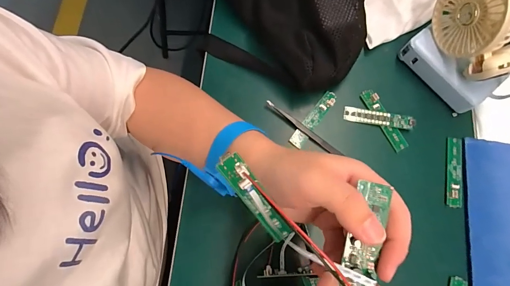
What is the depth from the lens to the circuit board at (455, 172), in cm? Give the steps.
Opposite edges: (454, 137), (454, 208)
Real size across the view ≈ 8.4 cm
Size in the image = 208 − 137 = 71 px
Focal length ≈ 290 px
Depth = focal length × real size / size in the image = 290 × 8.4 / 71 = 34.3 cm
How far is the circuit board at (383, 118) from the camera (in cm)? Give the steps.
Opposite edges: (343, 112), (415, 124)
Real size across the view ≈ 9.1 cm
Size in the image = √((415 − 343)² + (124 − 112)²) = 73 px
Depth = focal length × real size / size in the image = 290 × 9.1 / 73 = 36.2 cm
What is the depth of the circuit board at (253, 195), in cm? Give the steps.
Opposite edges: (223, 156), (285, 239)
Real size across the view ≈ 7.4 cm
Size in the image = √((285 − 223)² + (239 − 156)²) = 104 px
Depth = focal length × real size / size in the image = 290 × 7.4 / 104 = 20.6 cm
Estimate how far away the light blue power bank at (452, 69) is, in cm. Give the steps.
Opposite edges: (417, 33), (486, 98)
Real size across the view ≈ 11.9 cm
Size in the image = √((486 − 417)² + (98 − 33)²) = 95 px
Depth = focal length × real size / size in the image = 290 × 11.9 / 95 = 36.3 cm
